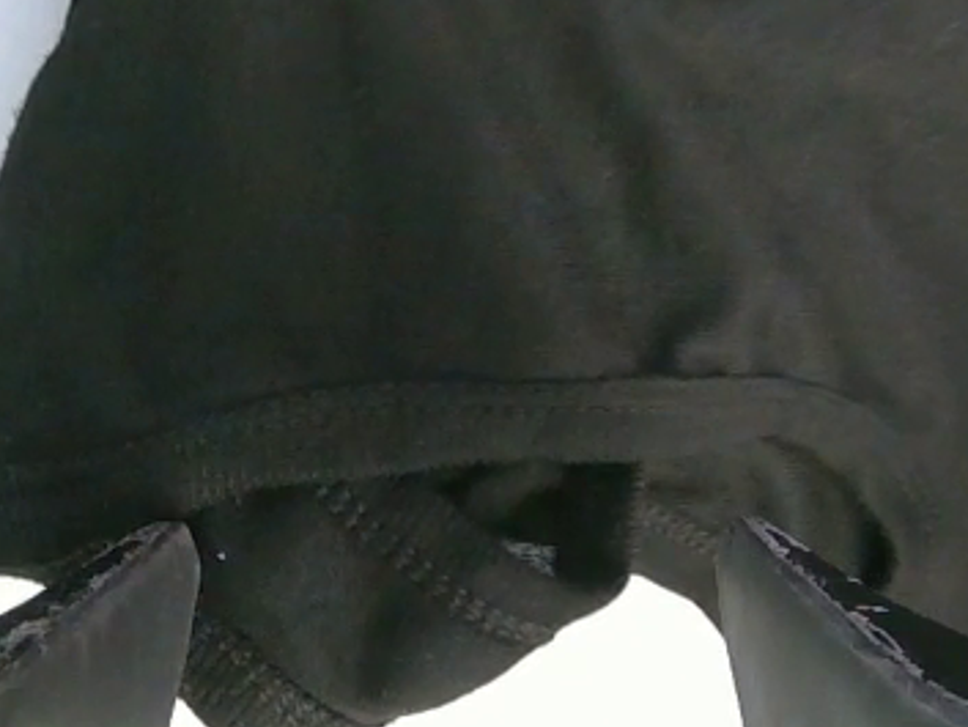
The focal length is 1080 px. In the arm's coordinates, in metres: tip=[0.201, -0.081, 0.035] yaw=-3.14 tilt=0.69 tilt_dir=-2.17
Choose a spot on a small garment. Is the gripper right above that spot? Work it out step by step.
Small garment: at (549, 165)
Where the gripper would land: (401, 502)
Offset right in the picture ≈ 0.028 m
Offset up in the picture ≈ 0.048 m
Picture right, in the arm's axes = (cos(yaw), sin(yaw)) = (cos(-3.14), sin(-3.14)) = (-1.000, -0.002)
Picture up, in the arm's axes = (-sin(yaw), cos(yaw)) = (0.002, -1.000)
Move = offset right * picture right + offset up * picture up = 0.028 * (-1.000, -0.002) + 0.048 * (0.002, -1.000) = (-0.028, -0.048) m
New position = tip + move = (0.201, -0.081) + (-0.028, -0.048) = (0.173, -0.129) m
Length of the move = sqrt((-0.028)^2 + (-0.048)^2) = 0.056 m
Lined up (within 0.02 m)? 0.056 >= 0.02, so no
